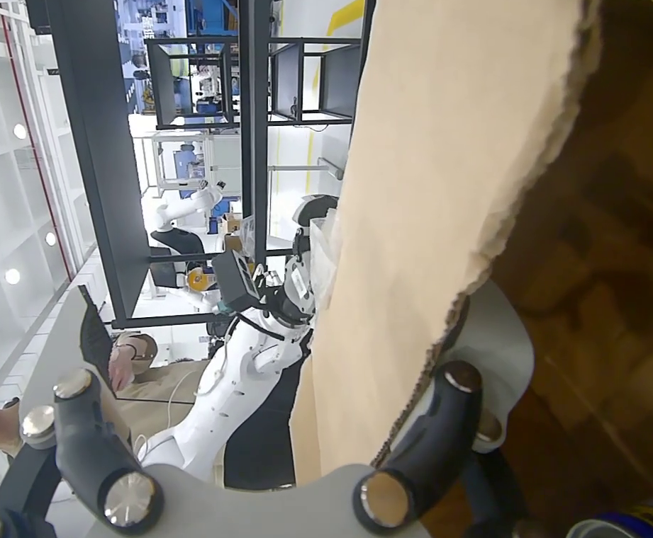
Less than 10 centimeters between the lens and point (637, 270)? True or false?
False.

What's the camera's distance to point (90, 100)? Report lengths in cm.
57 centimeters.

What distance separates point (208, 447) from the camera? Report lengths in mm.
561 millimeters.

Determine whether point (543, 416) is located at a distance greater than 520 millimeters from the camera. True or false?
False.

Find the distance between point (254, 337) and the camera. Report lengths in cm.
49 centimeters.

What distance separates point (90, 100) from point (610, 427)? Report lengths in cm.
81 centimeters.

